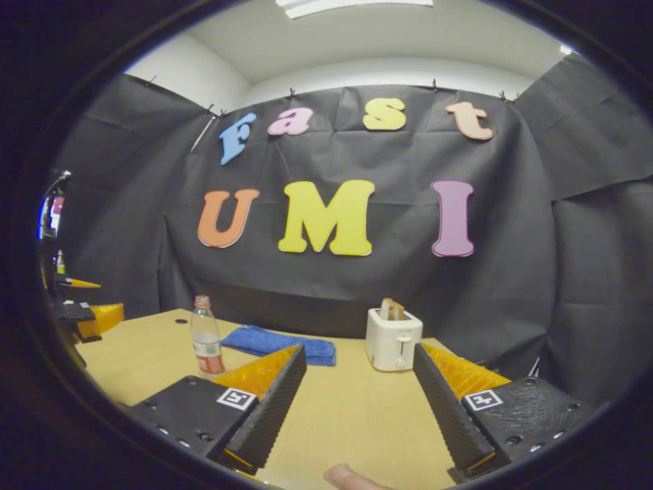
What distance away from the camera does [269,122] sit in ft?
3.33

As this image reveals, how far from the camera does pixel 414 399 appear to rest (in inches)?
12.67

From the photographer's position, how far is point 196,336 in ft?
1.10

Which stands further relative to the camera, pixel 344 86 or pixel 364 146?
pixel 344 86

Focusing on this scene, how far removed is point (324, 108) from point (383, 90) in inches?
13.27

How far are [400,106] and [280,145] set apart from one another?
2.012ft

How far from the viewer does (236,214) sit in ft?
2.95

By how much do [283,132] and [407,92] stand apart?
0.68 m

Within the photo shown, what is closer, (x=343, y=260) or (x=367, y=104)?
(x=343, y=260)

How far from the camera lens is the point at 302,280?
77.1cm

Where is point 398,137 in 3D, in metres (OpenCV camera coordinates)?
(0.279, -0.516, 0.781)

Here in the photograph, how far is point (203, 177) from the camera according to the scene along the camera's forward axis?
1.01 meters

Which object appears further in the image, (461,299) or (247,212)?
(247,212)

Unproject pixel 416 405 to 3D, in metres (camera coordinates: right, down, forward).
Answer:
(0.162, 0.369, 0.300)

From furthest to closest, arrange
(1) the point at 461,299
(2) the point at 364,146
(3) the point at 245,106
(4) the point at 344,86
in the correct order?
(3) the point at 245,106 → (4) the point at 344,86 → (2) the point at 364,146 → (1) the point at 461,299

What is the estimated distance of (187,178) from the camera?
1.03 metres

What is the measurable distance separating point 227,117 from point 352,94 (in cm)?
86.5

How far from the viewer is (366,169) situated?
79.3 centimetres

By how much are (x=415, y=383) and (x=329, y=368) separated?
0.23 metres

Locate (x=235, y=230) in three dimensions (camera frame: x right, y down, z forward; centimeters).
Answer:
(-39.2, -7.0, 87.8)

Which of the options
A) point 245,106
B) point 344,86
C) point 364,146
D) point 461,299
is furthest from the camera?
point 245,106

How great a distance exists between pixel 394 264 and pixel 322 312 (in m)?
0.31

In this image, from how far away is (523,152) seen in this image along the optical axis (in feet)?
1.73
